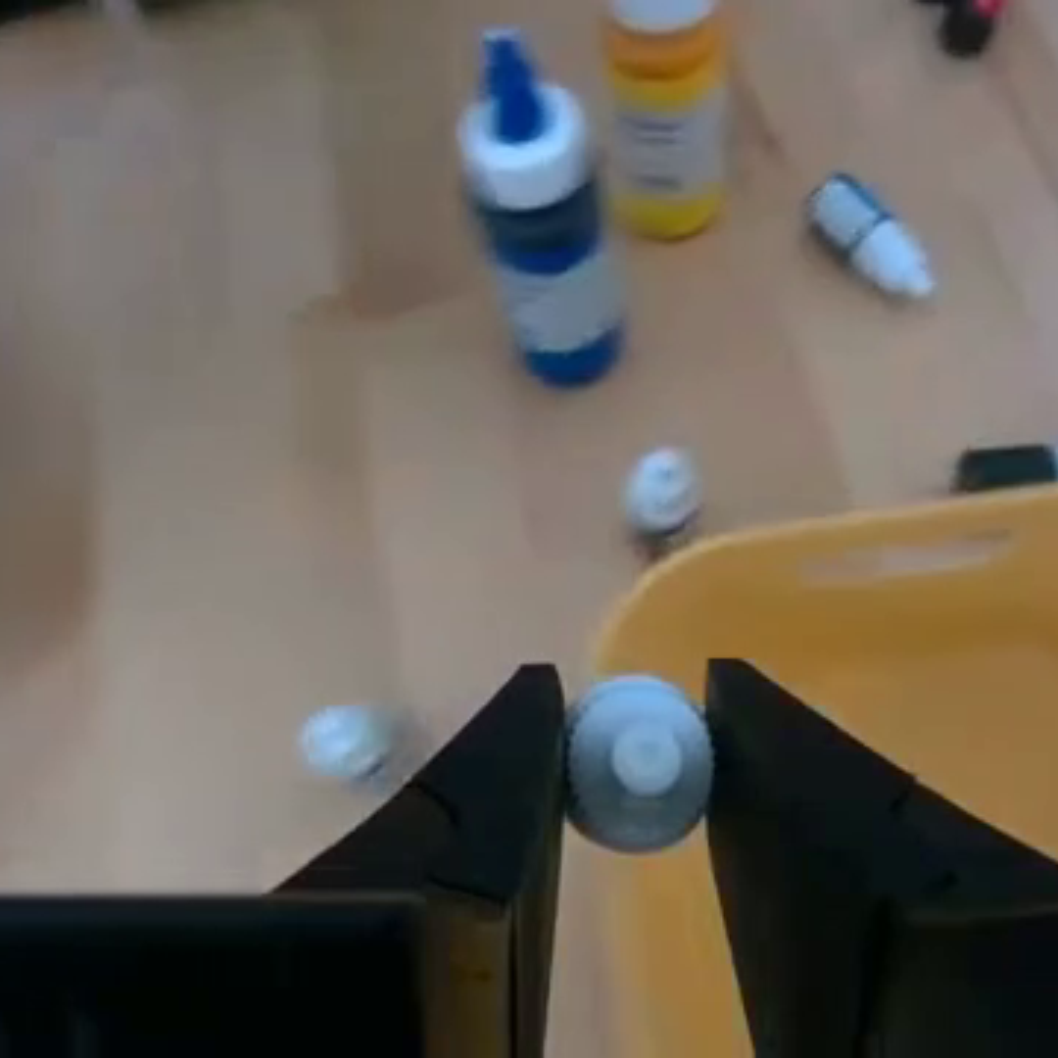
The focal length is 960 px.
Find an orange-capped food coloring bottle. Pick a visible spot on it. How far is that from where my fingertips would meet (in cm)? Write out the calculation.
Where the fingertips would meet: at (640, 706), depth ≈ 11.0 cm
Orange-capped food coloring bottle: at (665, 42), depth ≈ 25.2 cm
Forward = object depth - fingertip depth = 25.2 - 11.0 = 14.2 cm
Right of the fingertips ≈ 2.0 cm
Down from the fingertips ≈ -15.1 cm
Straight-line distance = √(forward² + right² + down²) = √(14.2² + 2.0² + (-15.1)²) = 20.8 cm
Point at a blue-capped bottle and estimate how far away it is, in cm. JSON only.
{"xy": [521, 127], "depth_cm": 22.5}
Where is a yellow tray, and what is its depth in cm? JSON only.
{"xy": [1035, 633], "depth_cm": 24.3}
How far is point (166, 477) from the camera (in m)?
0.317
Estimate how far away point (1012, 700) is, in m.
0.246
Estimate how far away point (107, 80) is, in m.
0.395
